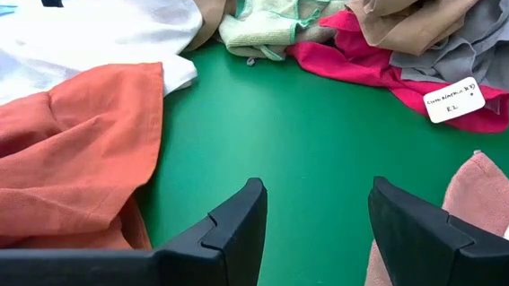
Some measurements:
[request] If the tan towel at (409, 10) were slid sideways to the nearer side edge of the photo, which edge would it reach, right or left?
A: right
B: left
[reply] A
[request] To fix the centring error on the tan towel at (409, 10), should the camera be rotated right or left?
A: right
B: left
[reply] A
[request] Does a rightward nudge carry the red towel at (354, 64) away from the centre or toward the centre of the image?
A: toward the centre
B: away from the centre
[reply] B
